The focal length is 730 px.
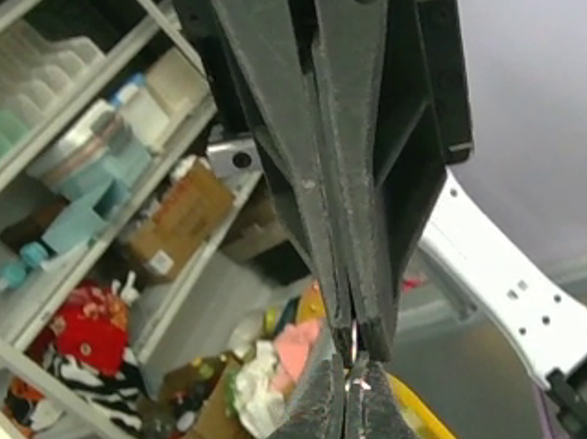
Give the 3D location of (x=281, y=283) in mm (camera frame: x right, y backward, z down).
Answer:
(-46, -3145, 277)

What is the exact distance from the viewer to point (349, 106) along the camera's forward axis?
159 millimetres

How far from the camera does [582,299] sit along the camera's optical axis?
2.516ft

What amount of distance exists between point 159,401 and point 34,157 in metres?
0.81

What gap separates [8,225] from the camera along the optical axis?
2478 millimetres

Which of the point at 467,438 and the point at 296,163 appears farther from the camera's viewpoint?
the point at 467,438

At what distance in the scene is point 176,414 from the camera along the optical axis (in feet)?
7.43

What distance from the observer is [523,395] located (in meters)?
0.72

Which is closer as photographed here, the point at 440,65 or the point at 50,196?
the point at 440,65

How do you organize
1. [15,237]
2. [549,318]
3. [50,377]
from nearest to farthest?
[549,318] → [50,377] → [15,237]

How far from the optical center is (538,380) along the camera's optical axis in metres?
0.50

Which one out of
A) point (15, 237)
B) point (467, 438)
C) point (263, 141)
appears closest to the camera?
point (263, 141)

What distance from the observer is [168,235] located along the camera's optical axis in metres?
2.43

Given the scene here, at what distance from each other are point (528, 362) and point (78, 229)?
1968 millimetres

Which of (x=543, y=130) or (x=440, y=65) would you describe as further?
(x=543, y=130)

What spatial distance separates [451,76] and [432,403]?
26.35 inches

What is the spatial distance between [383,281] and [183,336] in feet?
8.59

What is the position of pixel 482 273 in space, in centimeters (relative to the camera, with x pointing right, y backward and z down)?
(13.8, -51.5, 3.9)

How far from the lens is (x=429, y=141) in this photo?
0.672 ft

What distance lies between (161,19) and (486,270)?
2305mm

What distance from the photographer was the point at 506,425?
0.70 meters

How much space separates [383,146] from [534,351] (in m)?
0.38

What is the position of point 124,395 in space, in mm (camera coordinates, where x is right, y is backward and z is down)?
(-473, -2085, 500)
